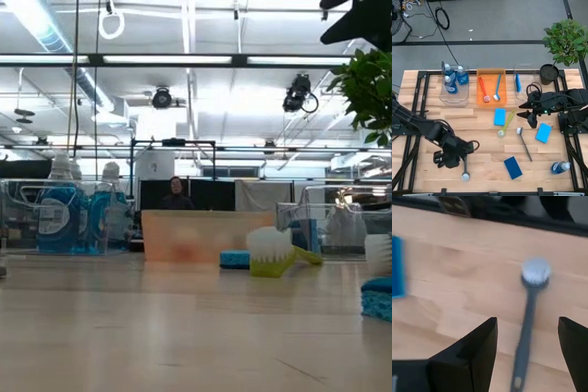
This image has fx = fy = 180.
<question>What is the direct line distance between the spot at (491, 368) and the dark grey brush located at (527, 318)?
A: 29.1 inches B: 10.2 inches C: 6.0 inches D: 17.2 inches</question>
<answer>C</answer>
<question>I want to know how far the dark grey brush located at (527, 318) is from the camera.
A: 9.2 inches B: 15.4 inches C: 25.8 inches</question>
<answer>A</answer>
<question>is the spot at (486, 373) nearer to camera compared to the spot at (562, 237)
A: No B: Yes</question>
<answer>B</answer>
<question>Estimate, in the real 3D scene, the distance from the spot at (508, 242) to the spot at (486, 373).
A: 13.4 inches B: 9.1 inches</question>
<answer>B</answer>
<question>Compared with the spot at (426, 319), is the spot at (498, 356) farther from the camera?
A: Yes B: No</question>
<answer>B</answer>
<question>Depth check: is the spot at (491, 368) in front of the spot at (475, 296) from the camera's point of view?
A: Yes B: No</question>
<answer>A</answer>
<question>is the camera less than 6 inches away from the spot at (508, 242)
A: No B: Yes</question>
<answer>A</answer>
